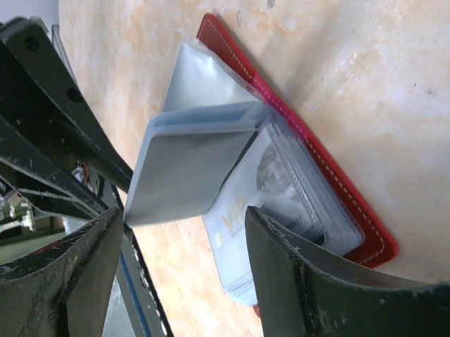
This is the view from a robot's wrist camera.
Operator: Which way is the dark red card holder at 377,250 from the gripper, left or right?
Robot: right
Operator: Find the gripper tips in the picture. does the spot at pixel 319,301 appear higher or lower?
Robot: lower
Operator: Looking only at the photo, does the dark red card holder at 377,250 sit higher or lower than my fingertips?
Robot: lower
